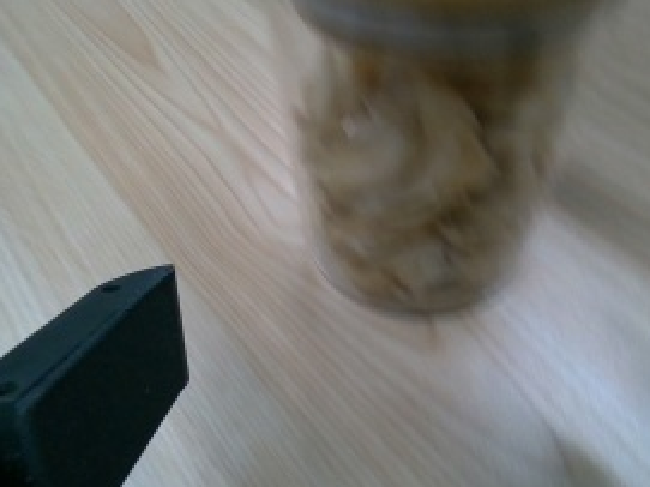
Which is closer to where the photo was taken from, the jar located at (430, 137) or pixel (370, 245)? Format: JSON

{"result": "jar located at (430, 137)"}

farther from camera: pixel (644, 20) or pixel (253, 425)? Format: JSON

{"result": "pixel (644, 20)"}

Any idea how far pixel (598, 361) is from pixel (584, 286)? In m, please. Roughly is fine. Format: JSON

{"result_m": 0.03}

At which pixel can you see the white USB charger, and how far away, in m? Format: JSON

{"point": null, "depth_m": null}

